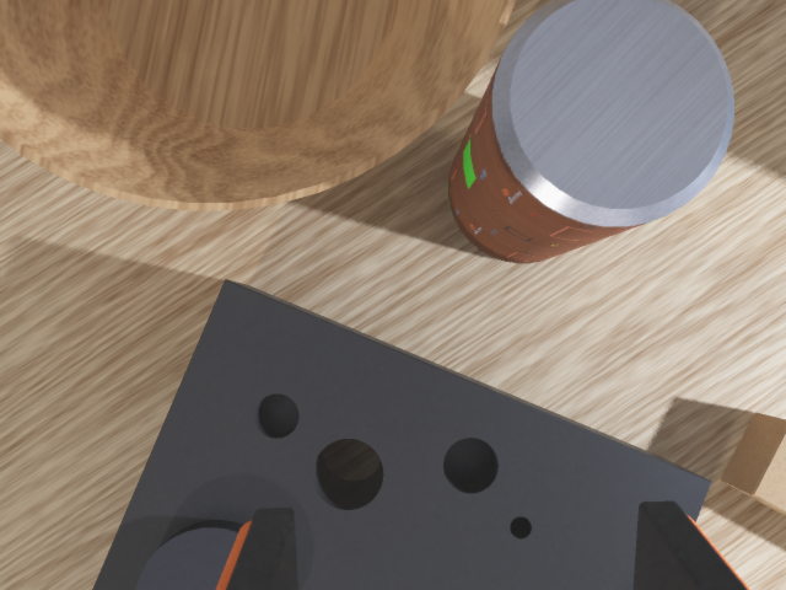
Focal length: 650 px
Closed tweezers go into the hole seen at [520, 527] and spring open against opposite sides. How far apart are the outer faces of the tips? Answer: Around 0.8 centimetres
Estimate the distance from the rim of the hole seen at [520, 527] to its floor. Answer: Around 1.2 centimetres
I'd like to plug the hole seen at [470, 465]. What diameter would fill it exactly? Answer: Around 2.1 centimetres
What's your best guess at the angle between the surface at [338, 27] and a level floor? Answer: Around 0 degrees
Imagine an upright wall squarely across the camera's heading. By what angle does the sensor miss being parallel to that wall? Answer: Around 87 degrees
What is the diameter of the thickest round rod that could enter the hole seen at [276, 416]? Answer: Around 1.7 centimetres
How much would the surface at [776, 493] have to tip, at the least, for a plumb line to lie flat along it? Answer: Around 90 degrees
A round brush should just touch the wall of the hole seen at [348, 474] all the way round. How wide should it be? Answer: Around 2.7 centimetres
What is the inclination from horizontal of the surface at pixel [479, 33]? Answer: Around 59 degrees
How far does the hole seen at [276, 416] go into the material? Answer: Around 1.3 centimetres
